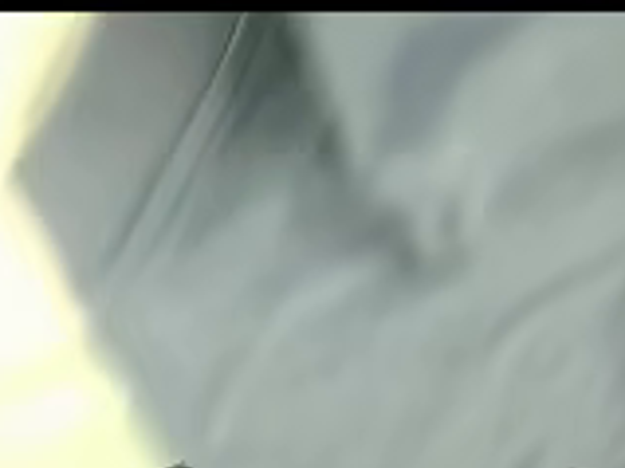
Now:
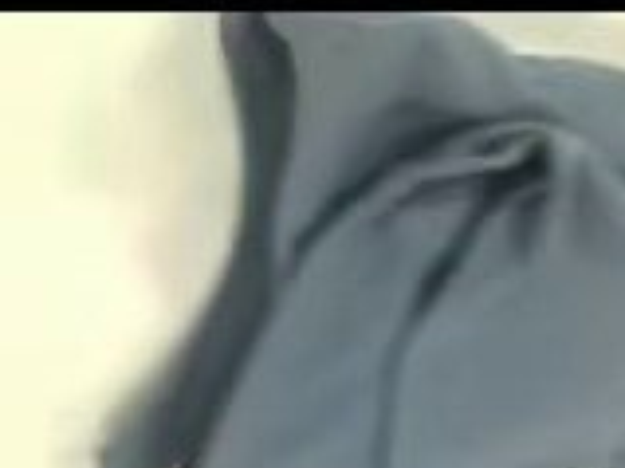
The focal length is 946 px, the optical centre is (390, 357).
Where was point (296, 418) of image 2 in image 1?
[392, 81]
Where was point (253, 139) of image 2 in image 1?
out of view
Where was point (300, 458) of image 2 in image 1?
[406, 143]
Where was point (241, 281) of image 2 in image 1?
out of view
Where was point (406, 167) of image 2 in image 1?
out of view
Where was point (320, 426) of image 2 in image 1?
[433, 93]
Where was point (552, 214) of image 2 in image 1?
out of view
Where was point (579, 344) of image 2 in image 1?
out of view
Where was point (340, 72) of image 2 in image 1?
out of view
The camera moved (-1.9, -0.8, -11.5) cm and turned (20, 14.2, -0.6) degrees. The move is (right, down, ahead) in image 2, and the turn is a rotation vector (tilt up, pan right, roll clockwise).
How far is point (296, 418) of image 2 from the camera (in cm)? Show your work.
Same point in image 1: (392, 81)
Lens distortion: small
Corrected for the turn = (392, 81) rotated by (-20, -14.2, 0.6) degrees = (156, 416)
Shift in x = 156 - 296 = -140 px
Pixels from centre = 156 - 390 = -234 px
Depth = (focal length · move right - pixels from centre · move ahead) / shift = (946 · (-1.9) - (-234) · (-11.5)) / (-140) = (-1797.4 - 2691) / (-140) = -4488.4 / (-140) = 32.1 cm
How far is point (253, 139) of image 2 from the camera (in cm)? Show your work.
Same point in image 1: out of view, so can't triangulate
Estimated depth ≈ 26.9 cm
